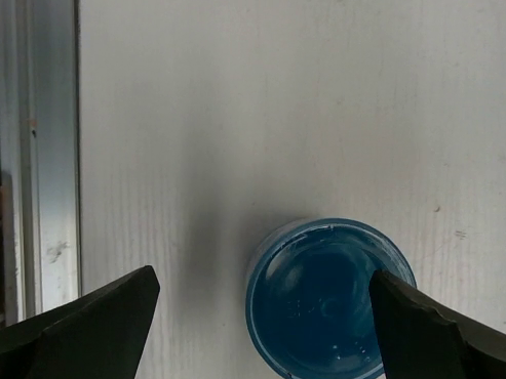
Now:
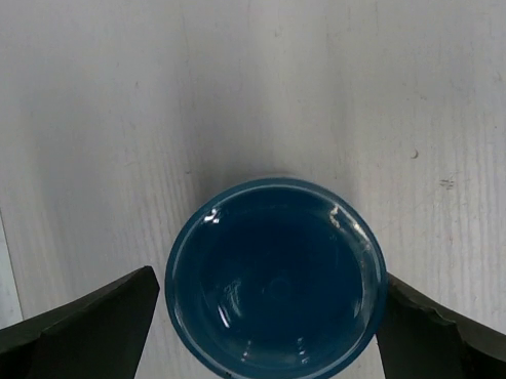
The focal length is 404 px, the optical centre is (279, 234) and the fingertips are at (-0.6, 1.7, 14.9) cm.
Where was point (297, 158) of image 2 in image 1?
[342, 203]
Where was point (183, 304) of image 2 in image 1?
[257, 314]
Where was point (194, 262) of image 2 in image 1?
[268, 282]
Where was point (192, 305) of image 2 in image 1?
[263, 316]
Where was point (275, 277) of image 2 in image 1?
[329, 297]
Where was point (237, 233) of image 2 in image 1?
[301, 260]
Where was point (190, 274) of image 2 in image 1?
[265, 290]
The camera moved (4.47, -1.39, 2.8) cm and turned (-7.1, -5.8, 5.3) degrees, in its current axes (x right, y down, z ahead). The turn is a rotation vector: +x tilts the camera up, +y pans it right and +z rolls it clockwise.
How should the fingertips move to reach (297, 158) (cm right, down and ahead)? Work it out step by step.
Same point in image 1: (342, 203)
Lens distortion: small
Corrected for the turn = (342, 203) rotated by (7.1, 5.8, -5.3) degrees = (381, 143)
Shift in x = 381 - 297 = 84 px
Pixels from centre = 381 - 279 = 102 px
Depth = (focal length · move right - pixels from centre · move ahead) / shift = (404 · 4.47 - 102 · 2.8) / 84 = (1805.88 - 285.6) / 84 = 1520.28 / 84 = 18.1 cm
Right of the camera = (x - centre x) · depth / focal length = (297 - 279) · 18.1 / 404 = 0.8 cm
Down from the camera = (y - centre y) · depth / focal length = (158 - 234) · 18.1 / 404 = -3.4 cm
From the fingertips = (right, down, depth) - fingertips = (0.8, -3.4, 18.1) - (-0.6, 1.7, 14.9) = (1.4, -5.1, 3.2) cm
If I closed now, would that point be between the fingertips? no
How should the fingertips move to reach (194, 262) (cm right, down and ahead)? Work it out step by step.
Same point in image 1: (268, 282)
Lens distortion: small
Corrected for the turn = (268, 282) rotated by (7.1, 5.8, -5.3) degrees = (311, 231)
Shift in x = 311 - 194 = 117 px
Pixels from centre = 311 - 279 = 32 px
Depth = (focal length · move right - pixels from centre · move ahead) / shift = (404 · 4.47 - 32 · 2.8) / 117 = (1805.88 - 89.6) / 117 = 1716.28 / 117 = 14.7 cm
Right of the camera = (x - centre x) · depth / focal length = (194 - 279) · 14.7 / 404 = -3.1 cm
Down from the camera = (y - centre y) · depth / focal length = (262 - 234) · 14.7 / 404 = 1.0 cm
From the fingertips = (right, down, depth) - fingertips = (-3.1, 1.0, 14.7) - (-0.6, 1.7, 14.9) = (-2.5, -0.7, -0.2) cm
If I closed now, would that point be between the fingertips? maybe
